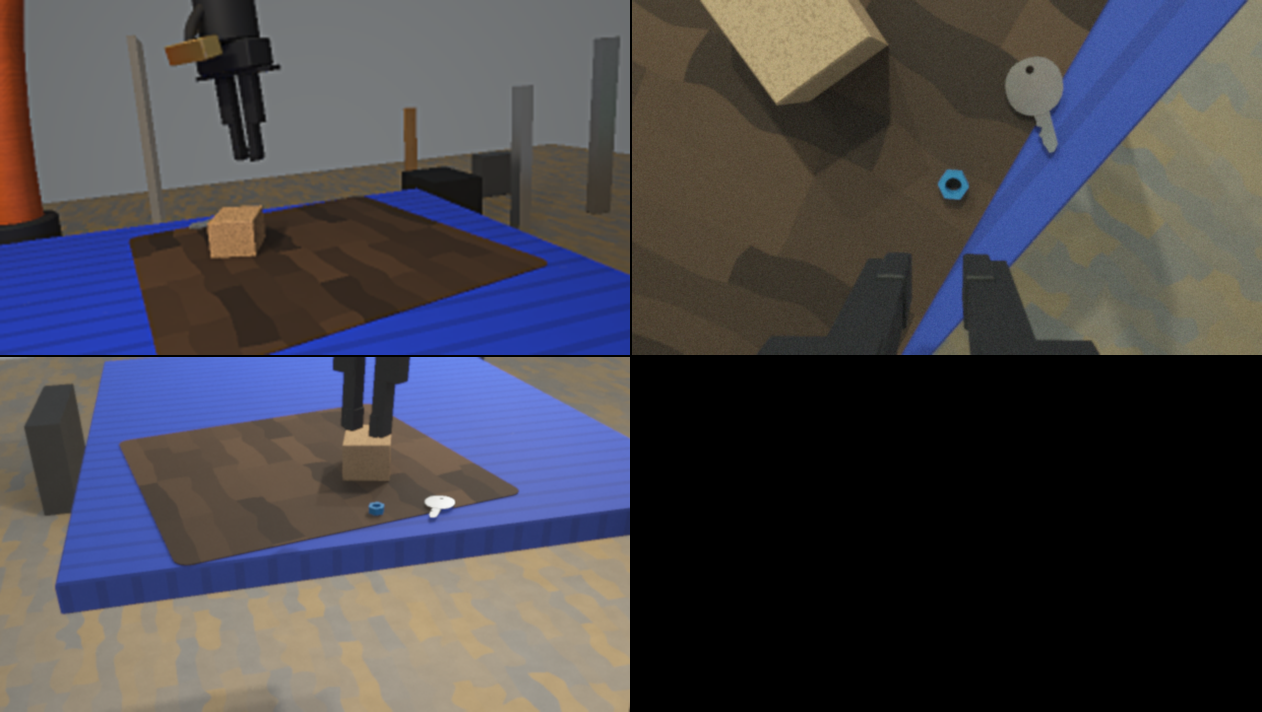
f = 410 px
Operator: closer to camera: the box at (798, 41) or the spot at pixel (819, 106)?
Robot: box at (798, 41)
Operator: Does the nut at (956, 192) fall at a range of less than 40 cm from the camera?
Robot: yes
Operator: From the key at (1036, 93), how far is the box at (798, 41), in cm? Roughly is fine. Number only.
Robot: 10
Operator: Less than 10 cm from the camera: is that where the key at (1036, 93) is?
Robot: no
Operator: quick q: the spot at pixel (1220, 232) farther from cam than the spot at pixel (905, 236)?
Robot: yes
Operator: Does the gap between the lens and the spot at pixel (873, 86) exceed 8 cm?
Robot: yes
